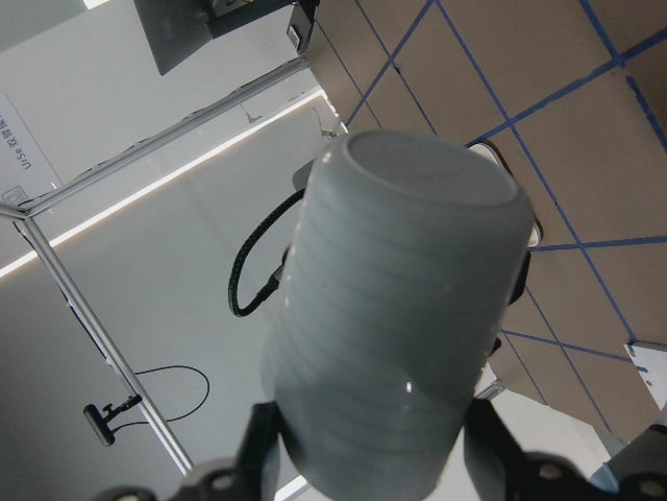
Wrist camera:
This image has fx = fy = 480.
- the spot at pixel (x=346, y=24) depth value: 1.114 metres.
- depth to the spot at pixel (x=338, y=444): 0.136 metres.
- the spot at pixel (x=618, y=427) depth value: 1.035 metres.
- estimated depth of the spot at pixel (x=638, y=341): 0.818 metres.
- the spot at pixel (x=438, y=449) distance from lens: 0.144 metres.
